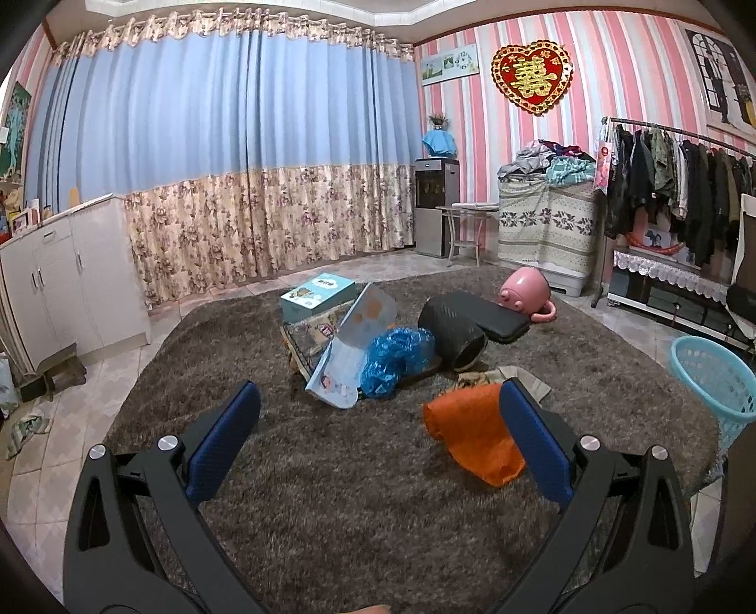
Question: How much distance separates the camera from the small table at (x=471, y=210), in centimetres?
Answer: In this image, the depth of the small table at (x=471, y=210) is roughly 244.2 cm.

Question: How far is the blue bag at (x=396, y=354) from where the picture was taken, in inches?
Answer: The camera sees the blue bag at (x=396, y=354) at a depth of 12.2 in.

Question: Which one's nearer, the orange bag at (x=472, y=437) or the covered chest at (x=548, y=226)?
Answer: In this photo, of the orange bag at (x=472, y=437) and the covered chest at (x=548, y=226), the one closer to the camera is the orange bag.

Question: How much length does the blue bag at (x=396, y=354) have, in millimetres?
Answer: The overall length of the blue bag at (x=396, y=354) works out to 95 mm.

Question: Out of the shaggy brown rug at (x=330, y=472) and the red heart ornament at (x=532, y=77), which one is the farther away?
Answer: Of the shaggy brown rug at (x=330, y=472) and the red heart ornament at (x=532, y=77), the camera is farther from the red heart ornament.

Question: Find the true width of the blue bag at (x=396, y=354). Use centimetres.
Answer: The breadth of the blue bag at (x=396, y=354) is about 5.5 cm.

